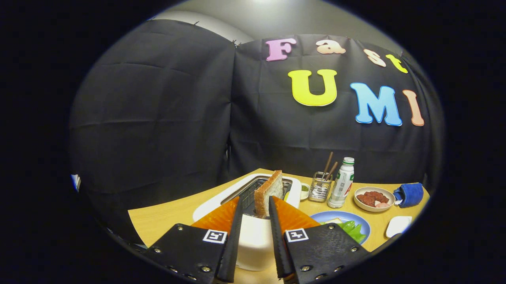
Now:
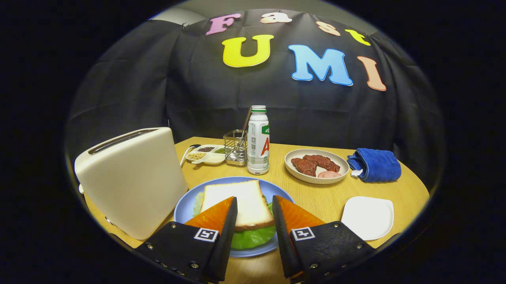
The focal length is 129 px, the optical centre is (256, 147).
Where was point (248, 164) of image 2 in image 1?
[331, 200]
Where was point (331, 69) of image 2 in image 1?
[386, 110]
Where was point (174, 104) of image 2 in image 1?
[240, 133]
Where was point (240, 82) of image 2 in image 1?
[312, 122]
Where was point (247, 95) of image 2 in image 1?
[318, 136]
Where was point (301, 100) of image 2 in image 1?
[363, 141]
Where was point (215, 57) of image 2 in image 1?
[283, 90]
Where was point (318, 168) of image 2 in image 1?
[375, 201]
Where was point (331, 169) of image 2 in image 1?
[383, 201]
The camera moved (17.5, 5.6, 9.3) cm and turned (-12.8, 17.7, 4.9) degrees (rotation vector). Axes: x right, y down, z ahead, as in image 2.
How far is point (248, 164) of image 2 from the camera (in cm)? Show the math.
Match in image 1: (331, 200)
Lens distortion: too large to triangulate
Estimated depth ~ 37.5 cm
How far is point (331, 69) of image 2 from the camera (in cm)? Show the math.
Match in image 1: (386, 110)
Lens distortion: too large to triangulate
Estimated depth ~ 49.3 cm
